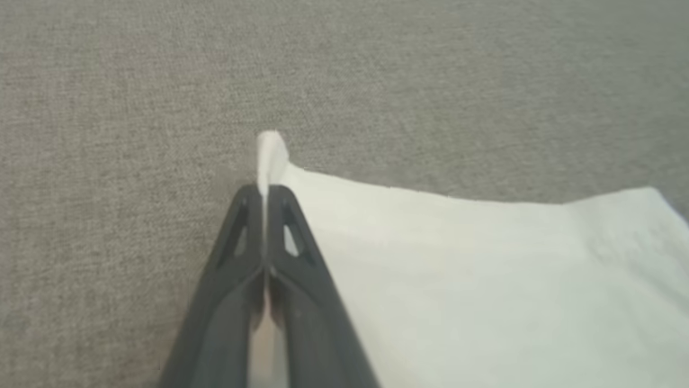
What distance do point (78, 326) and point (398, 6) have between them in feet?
0.577

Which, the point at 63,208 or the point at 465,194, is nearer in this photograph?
the point at 63,208

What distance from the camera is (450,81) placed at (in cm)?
17.2

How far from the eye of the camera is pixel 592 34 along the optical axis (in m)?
0.232

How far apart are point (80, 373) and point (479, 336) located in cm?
9.7

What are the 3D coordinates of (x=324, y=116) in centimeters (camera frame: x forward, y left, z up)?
(14.2, 0.7, 2.5)

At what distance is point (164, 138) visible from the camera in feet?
0.387

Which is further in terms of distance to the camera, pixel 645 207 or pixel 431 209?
pixel 645 207

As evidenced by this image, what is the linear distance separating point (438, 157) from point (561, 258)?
0.152 ft

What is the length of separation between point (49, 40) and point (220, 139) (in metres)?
0.068

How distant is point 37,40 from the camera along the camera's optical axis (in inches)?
4.90

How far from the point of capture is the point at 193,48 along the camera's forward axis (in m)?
0.142

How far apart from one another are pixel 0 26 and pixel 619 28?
287 millimetres

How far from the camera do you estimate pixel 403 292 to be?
0.123 m

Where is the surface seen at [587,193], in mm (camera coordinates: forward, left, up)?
(161, -81, 1)

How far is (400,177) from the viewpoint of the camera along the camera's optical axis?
137mm

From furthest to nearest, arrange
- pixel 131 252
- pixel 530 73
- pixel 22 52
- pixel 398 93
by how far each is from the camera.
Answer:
1. pixel 530 73
2. pixel 398 93
3. pixel 22 52
4. pixel 131 252

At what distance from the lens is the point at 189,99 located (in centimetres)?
12.9

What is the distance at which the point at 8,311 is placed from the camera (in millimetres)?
83

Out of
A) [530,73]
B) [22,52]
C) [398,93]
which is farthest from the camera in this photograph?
[530,73]

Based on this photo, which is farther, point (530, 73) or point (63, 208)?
point (530, 73)

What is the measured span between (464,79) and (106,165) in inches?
5.24

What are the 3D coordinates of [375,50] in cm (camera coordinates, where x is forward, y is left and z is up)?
(17.0, -1.2, 5.5)
